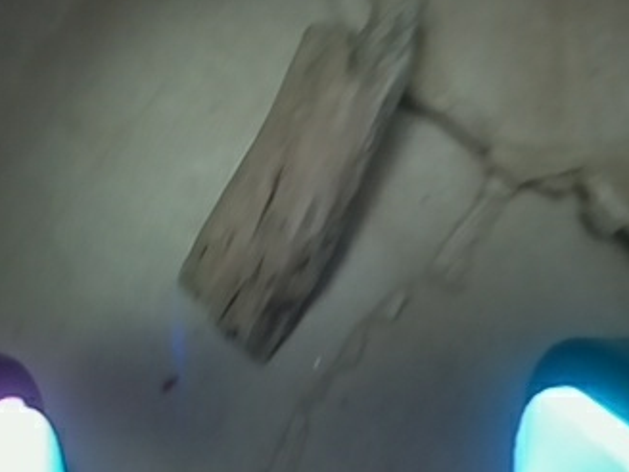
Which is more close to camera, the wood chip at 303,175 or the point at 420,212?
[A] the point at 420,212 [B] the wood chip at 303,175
B
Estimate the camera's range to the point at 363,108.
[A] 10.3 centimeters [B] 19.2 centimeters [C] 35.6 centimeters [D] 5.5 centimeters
A
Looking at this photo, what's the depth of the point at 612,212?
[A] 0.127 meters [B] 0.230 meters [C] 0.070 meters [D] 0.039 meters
A
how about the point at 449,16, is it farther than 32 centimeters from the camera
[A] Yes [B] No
B
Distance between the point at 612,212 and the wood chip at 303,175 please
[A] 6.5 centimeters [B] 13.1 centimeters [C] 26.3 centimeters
A
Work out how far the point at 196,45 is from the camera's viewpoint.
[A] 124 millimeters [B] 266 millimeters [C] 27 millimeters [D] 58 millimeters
A
